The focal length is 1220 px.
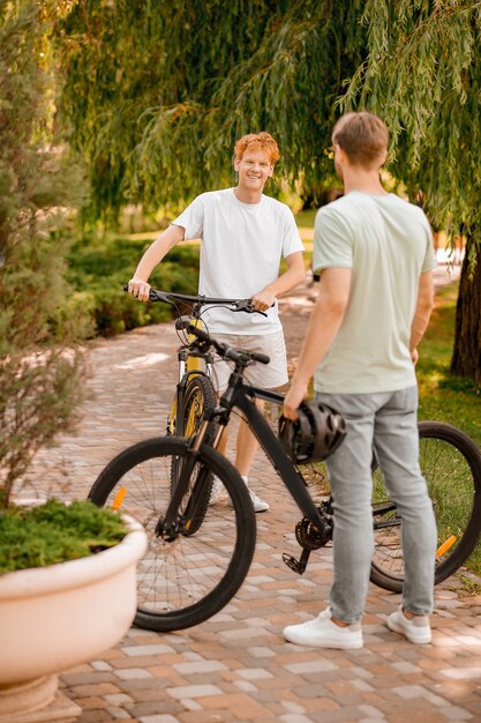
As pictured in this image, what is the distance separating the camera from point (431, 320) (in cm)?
1739

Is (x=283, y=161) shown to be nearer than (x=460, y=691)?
No

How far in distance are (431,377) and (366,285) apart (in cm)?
838

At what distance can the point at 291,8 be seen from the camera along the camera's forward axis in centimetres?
1083

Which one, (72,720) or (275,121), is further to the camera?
(275,121)

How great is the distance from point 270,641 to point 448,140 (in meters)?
5.60

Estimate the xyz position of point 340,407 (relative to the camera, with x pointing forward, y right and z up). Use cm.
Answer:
(432, 35, -16)

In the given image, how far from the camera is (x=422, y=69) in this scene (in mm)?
8516

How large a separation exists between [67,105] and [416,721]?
9.07 meters

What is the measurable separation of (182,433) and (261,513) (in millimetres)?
899

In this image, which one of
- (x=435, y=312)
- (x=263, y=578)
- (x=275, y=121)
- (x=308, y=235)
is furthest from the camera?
(x=308, y=235)

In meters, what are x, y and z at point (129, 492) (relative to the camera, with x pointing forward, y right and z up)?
(4.76, -0.43, -0.51)

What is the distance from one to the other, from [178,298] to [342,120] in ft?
5.26

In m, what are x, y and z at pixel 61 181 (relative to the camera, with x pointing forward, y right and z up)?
(3.90, -0.57, 0.57)

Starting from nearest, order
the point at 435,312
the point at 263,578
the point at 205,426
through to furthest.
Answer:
1. the point at 205,426
2. the point at 263,578
3. the point at 435,312

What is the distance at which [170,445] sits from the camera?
14.9ft

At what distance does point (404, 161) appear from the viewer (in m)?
10.2

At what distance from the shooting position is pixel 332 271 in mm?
4141

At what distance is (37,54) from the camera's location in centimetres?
404

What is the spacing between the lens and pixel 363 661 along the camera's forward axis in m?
4.38

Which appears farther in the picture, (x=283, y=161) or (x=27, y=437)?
(x=283, y=161)

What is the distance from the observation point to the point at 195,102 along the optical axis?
1112 cm

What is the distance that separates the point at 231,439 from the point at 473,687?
4757 millimetres
